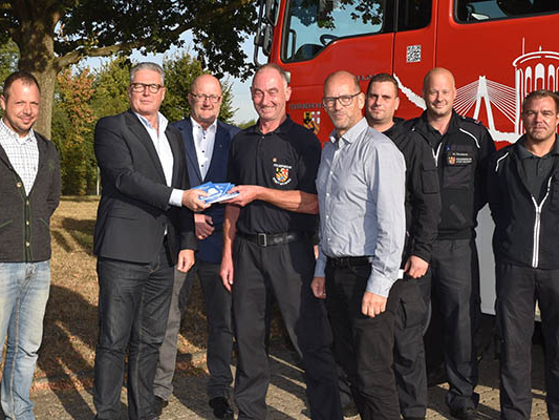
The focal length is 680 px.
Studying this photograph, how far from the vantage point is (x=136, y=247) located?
362 cm

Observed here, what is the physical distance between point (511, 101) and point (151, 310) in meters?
2.57

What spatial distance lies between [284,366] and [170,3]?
10227 mm

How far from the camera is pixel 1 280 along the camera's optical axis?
11.0 ft

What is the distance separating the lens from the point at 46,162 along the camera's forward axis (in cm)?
361

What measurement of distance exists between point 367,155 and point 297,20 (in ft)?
9.81

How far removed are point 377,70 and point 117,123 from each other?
2202 millimetres

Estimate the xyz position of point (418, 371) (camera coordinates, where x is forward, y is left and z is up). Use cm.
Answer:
(409, -84, -96)

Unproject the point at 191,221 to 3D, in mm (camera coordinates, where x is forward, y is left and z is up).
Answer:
(3936, 508, -64)

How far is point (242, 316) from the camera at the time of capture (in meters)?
3.66

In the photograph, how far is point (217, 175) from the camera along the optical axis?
4522 mm

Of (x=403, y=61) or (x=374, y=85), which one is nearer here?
(x=374, y=85)

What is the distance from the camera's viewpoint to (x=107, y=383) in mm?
3649

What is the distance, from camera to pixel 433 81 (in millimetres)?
4179

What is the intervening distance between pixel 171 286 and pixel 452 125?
197 centimetres

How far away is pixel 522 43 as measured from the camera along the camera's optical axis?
427 cm

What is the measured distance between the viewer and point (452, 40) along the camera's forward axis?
463 cm

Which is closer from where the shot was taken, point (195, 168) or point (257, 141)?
point (257, 141)

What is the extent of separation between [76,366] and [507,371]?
3093mm

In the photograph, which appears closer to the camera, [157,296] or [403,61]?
[157,296]

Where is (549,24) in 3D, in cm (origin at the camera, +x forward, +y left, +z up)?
(416, -164, 113)
